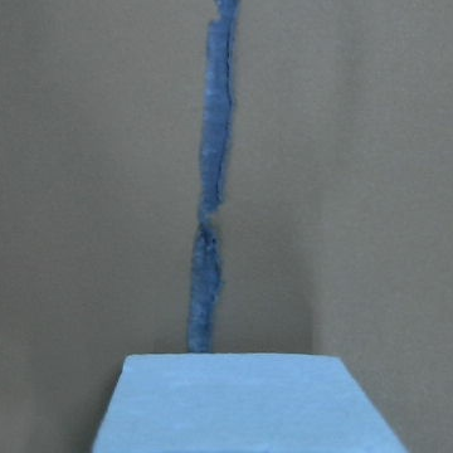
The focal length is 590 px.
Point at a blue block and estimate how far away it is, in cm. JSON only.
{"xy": [176, 403], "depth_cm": 13.6}
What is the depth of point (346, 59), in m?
0.183
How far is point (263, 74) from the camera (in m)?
0.180
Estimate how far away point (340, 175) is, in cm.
18.1
